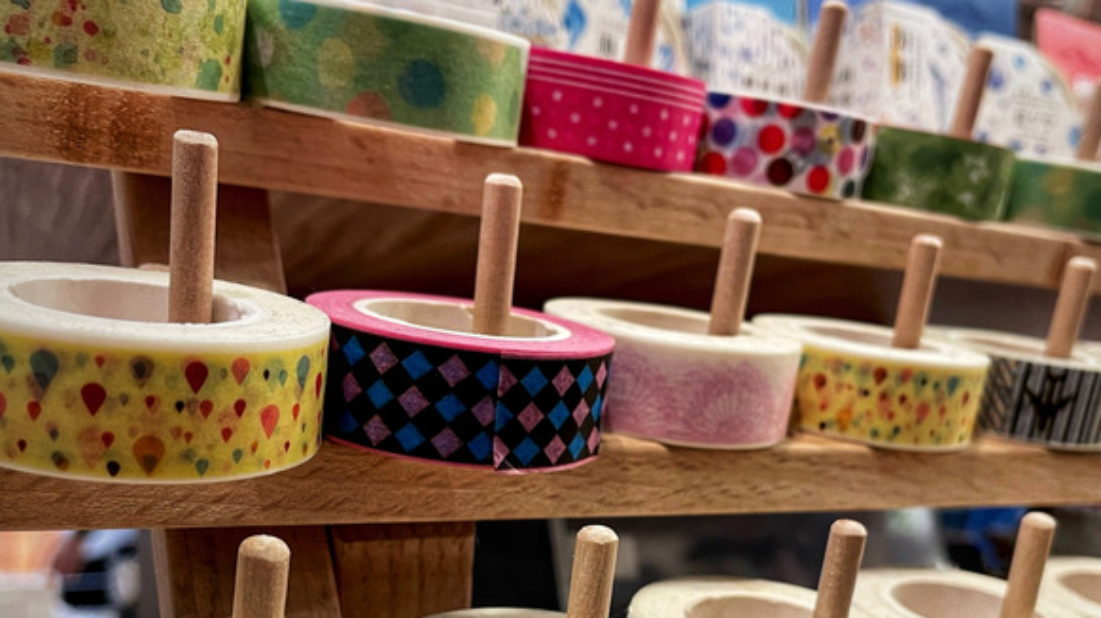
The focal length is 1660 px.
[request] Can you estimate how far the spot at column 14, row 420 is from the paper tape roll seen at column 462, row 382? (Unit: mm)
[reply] Just about 69 mm.
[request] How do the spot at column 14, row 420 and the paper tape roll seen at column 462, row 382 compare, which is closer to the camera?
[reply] It looks like the spot at column 14, row 420 is nearer.
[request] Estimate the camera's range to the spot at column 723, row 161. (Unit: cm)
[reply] Approximately 34.9 cm.
